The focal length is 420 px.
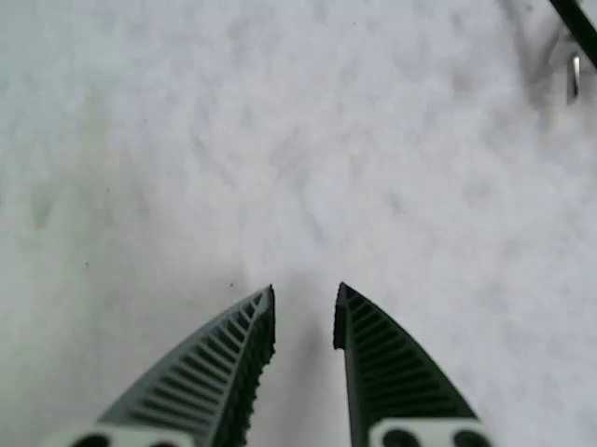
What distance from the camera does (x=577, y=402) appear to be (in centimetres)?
11.2

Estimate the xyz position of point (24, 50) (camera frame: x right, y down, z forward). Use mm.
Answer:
(-95, -60, 153)

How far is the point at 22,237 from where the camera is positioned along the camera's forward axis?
0.14m

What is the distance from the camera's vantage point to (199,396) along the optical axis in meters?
0.09

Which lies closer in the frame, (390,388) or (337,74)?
(390,388)

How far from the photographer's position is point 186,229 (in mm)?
134

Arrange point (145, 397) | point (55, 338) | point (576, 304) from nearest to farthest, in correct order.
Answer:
point (145, 397) → point (576, 304) → point (55, 338)

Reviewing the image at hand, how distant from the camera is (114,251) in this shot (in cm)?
13.7

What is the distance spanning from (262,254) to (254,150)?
0.108 ft

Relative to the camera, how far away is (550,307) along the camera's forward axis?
11.5 cm

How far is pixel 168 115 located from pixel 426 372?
4.25 inches

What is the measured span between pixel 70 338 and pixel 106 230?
0.04 metres

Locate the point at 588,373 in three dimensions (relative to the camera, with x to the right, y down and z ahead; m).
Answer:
(0.079, 0.041, 0.112)

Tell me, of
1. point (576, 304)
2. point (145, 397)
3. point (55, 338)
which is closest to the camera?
point (145, 397)

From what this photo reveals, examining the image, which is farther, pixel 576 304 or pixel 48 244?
pixel 48 244

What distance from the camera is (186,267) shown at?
0.13m

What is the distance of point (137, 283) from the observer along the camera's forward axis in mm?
135

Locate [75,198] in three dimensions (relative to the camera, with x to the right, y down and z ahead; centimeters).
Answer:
(-7.1, -0.7, 14.2)

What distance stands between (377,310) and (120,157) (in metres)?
0.10

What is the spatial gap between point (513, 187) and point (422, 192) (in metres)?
0.03

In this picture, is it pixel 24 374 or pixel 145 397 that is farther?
pixel 24 374

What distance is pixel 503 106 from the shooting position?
0.402ft
